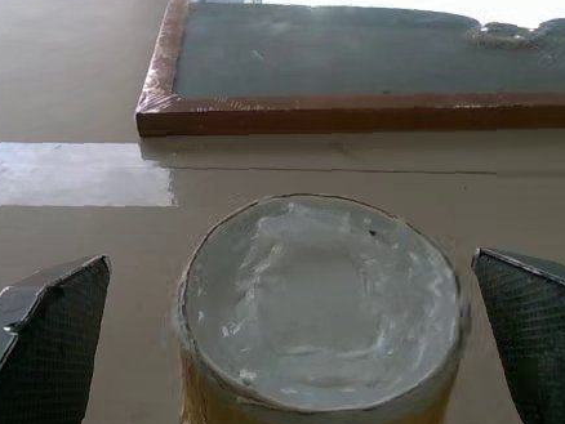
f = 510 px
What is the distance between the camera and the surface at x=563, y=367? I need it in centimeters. Roughly 7.7 centimeters from the viewpoint.
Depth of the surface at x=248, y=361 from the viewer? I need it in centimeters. Roughly 7.4 centimeters.
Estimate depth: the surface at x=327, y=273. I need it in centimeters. About 8.7 centimeters.
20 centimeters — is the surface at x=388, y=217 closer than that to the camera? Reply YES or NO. YES
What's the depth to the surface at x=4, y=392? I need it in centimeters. Looks like 6.0 centimeters.
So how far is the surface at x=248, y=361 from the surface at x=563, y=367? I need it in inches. Roughly 1.8 inches.
